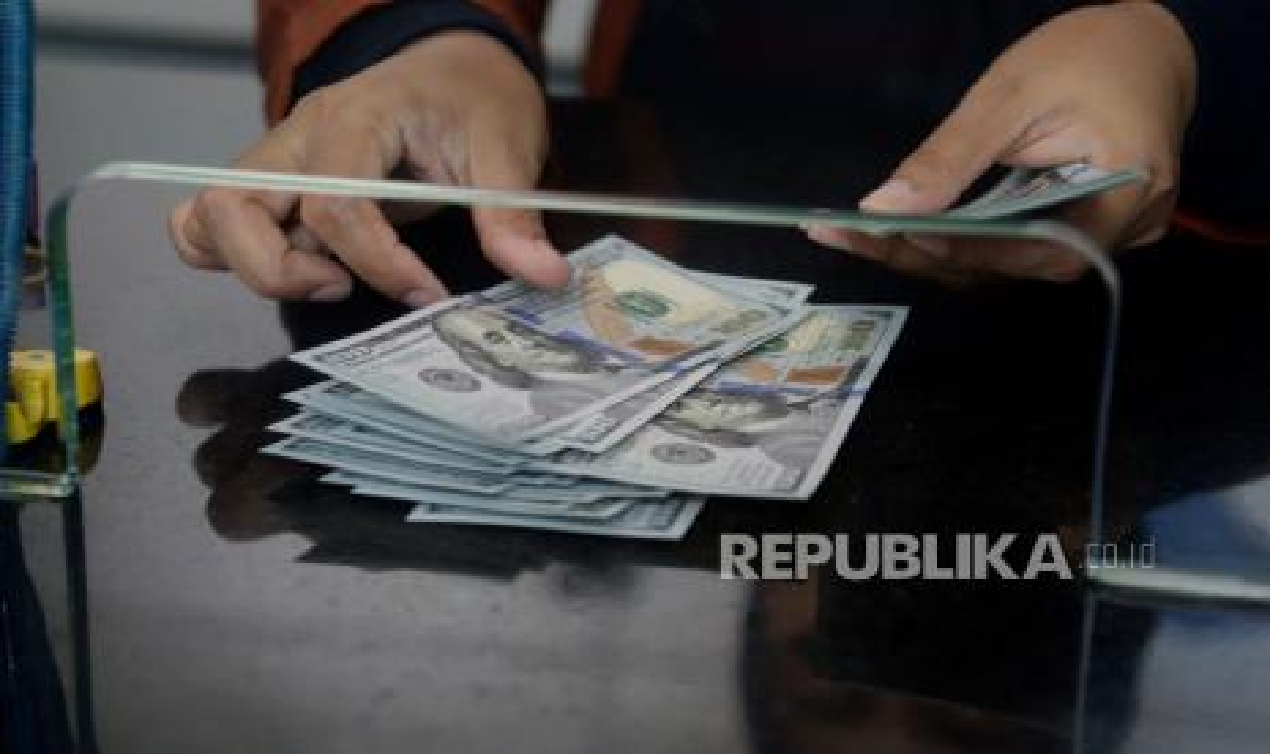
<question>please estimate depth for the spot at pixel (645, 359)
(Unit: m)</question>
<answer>0.907</answer>
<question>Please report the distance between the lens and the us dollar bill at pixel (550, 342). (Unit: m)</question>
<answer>0.913</answer>
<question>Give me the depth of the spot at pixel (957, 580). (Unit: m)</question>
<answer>0.796</answer>
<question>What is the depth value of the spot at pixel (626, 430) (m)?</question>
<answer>0.845</answer>
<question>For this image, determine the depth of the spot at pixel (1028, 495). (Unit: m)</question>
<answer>0.849</answer>
